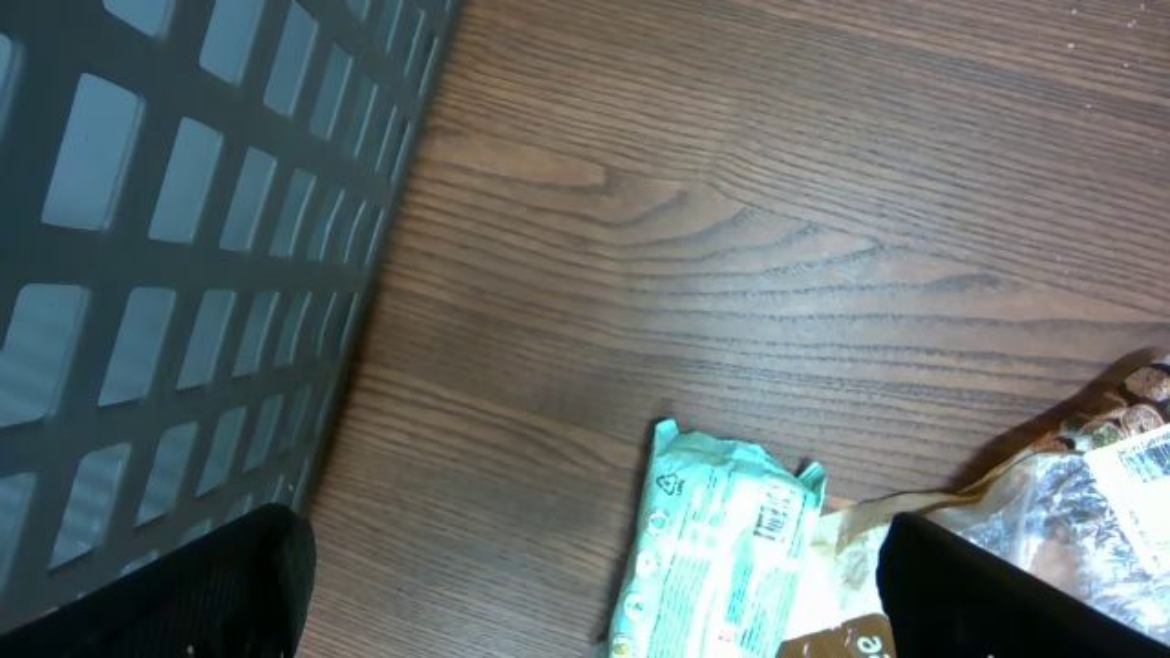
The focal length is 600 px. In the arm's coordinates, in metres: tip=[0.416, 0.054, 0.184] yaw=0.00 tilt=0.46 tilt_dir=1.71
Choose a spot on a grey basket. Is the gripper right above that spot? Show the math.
Grey basket: pixel (212, 119)
Where the gripper would land: (610, 402)
Error right in the image ≈ -0.085 m
Error up in the image ≈ 0.079 m
Image right, in the arm's axes = (cos(yaw), sin(yaw)) = (cos(0.00), sin(0.00)) = (1.000, 0.000)
Image up, in the arm's axes = (-sin(yaw), cos(yaw)) = (0.000, 1.000)
Move = error right × image right + error up × image up = -0.085 × (1.000, 0.000) + 0.079 × (0.000, 1.000) = (-0.085, 0.079) m
Goal = tip + move = (0.416, 0.054) + (-0.085, 0.079) = (0.331, 0.133) m
Distance to move = √((-0.085)² + 0.079²) = 0.116 m
Lined up (within 0.02 m)? 0.116 ≥ 0.02, so no
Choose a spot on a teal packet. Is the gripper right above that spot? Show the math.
Teal packet: pixel (728, 512)
Where the gripper would land: (610, 402)
Error right in the image ≈ 0.052 m
Error up in the image ≈ -0.045 m
Image right, in the arm's axes = (cos(yaw), sin(yaw)) = (cos(0.00), sin(0.00)) = (1.000, 0.000)
Image up, in the arm's axes = (-sin(yaw), cos(yaw)) = (0.000, 1.000)
Move = error right × image right + error up × image up = 0.052 × (1.000, 0.000) + (-0.045) × (0.000, 1.000) = (0.052, -0.045) m
Goal = tip + move = (0.416, 0.054) + (0.052, -0.045) = (0.468, 0.009) m
Distance to move = √(0.052² + (-0.045)²) = 0.069 m
Lined up (within 0.02 m)? 0.069 ≥ 0.02, so no
